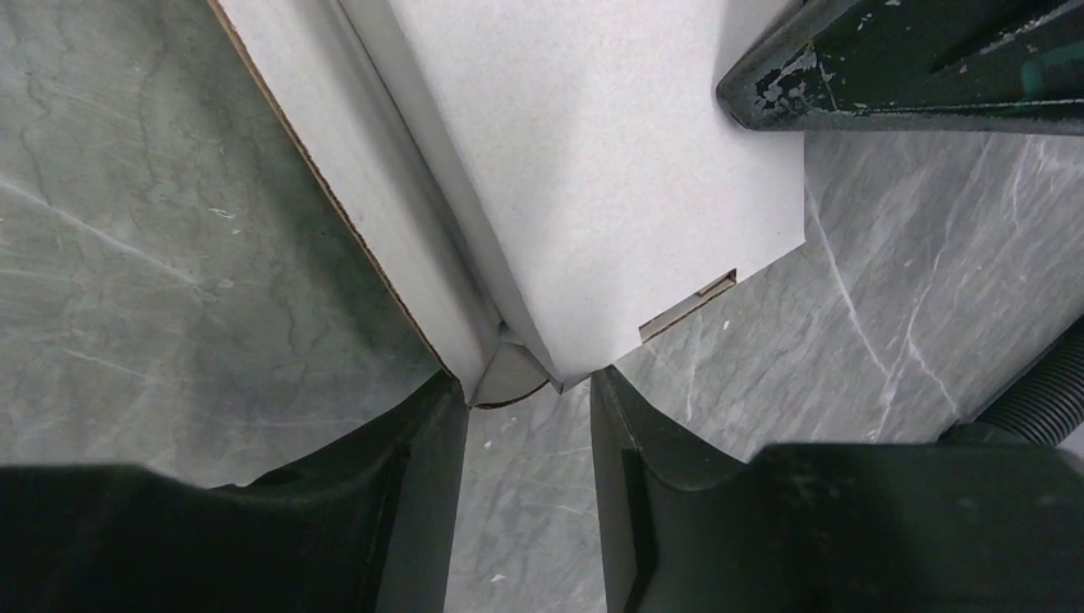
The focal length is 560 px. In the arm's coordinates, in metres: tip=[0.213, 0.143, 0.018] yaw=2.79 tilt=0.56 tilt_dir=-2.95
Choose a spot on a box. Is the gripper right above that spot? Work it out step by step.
Box: pixel (563, 203)
Going straight down, the gripper lands at: (530, 373)
Offset right in the image ≈ 0.001 m
Offset up in the image ≈ 0.056 m
Image right, in the arm's axes = (cos(yaw), sin(yaw)) = (cos(2.79), sin(2.79)) = (-0.939, 0.344)
Image up, in the arm's axes = (-sin(yaw), cos(yaw)) = (-0.344, -0.939)
Move = offset right × image right + offset up × image up = 0.001 × (-0.939, 0.344) + 0.056 × (-0.344, -0.939) = (-0.020, -0.052) m
Target = tip + move = (0.213, 0.143) + (-0.020, -0.052) = (0.193, 0.091) m
Distance to move = √((-0.020)² + (-0.052)²) = 0.056 m
Lined up (within 0.02 m)? 0.056 ≥ 0.02, so no
